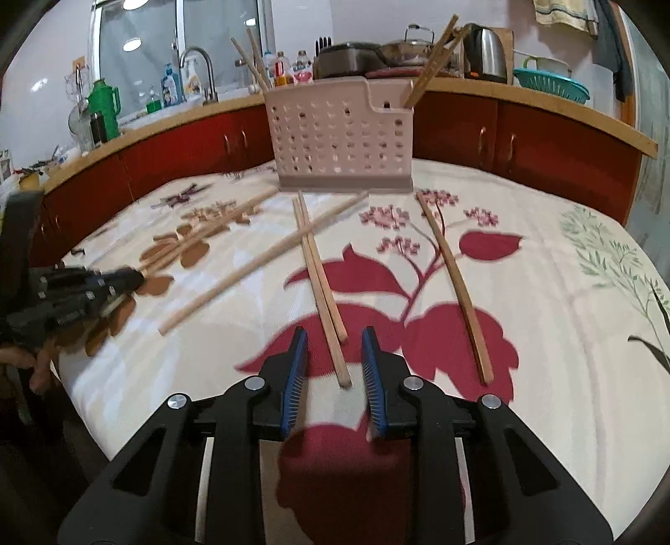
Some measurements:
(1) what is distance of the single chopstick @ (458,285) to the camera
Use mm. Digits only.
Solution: 165
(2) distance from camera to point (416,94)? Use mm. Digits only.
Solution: 228
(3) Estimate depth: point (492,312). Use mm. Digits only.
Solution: 146
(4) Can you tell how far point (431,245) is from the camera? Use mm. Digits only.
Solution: 213
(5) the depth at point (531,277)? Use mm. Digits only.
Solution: 167
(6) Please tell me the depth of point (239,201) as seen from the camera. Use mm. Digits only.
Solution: 342
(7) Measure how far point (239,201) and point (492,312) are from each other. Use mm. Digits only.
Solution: 334
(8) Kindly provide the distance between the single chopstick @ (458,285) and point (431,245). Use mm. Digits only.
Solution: 58
